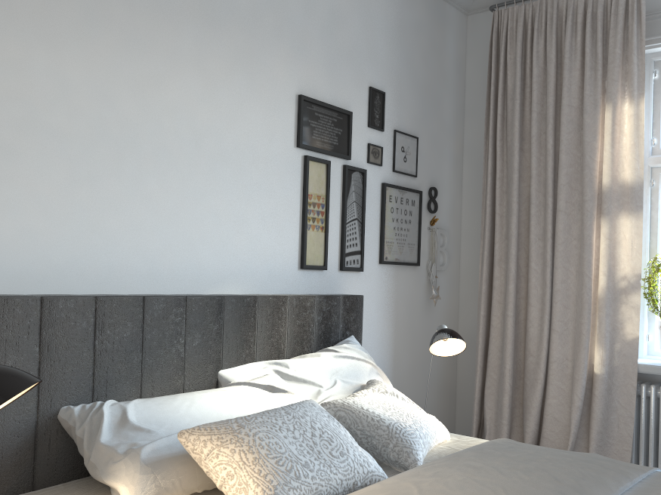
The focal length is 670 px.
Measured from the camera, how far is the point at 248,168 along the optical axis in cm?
272

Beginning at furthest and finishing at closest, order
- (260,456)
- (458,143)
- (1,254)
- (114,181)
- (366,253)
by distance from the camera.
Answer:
(458,143), (366,253), (114,181), (1,254), (260,456)

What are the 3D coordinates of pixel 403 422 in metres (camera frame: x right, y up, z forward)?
(0.24, -0.57, 2.14)

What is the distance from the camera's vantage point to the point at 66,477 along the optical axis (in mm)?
1936

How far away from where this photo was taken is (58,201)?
6.90 ft

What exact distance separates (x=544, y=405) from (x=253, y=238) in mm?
1774

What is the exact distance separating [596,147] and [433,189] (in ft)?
2.91

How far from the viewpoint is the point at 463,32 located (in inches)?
161

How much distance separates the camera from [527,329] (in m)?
3.49

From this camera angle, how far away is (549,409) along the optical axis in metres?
3.37

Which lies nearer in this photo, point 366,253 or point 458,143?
point 366,253

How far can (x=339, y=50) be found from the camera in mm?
3172

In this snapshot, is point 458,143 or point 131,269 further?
point 458,143

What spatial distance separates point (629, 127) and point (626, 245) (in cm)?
57

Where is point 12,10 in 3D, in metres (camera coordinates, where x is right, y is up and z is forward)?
(-0.93, 0.70, 2.00)

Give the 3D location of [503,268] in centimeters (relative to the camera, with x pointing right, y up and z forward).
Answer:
(94, -11, 362)

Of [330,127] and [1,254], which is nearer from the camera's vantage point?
[1,254]

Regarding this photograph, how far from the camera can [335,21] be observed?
3151 millimetres

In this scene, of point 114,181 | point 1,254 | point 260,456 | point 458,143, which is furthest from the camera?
point 458,143

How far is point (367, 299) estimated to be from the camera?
3.34 metres

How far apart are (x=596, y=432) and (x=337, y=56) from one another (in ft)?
7.22

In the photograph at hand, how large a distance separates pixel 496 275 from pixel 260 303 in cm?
159

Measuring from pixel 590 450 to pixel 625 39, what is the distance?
2.04 meters
